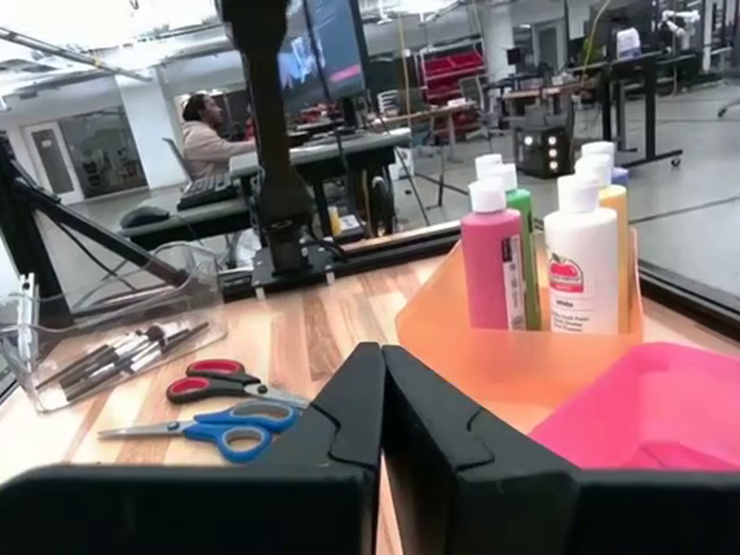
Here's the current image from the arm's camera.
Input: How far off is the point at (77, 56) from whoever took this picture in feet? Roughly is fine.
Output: 14 feet
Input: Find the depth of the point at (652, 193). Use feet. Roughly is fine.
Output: 12 feet
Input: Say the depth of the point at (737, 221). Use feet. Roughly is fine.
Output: 10 feet
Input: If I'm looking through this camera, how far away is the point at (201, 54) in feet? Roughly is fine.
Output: 15 feet
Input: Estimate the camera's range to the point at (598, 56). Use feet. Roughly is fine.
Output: 14 feet
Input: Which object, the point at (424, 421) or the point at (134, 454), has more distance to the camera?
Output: the point at (134, 454)
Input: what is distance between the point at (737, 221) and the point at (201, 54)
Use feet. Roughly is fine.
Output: 14 feet
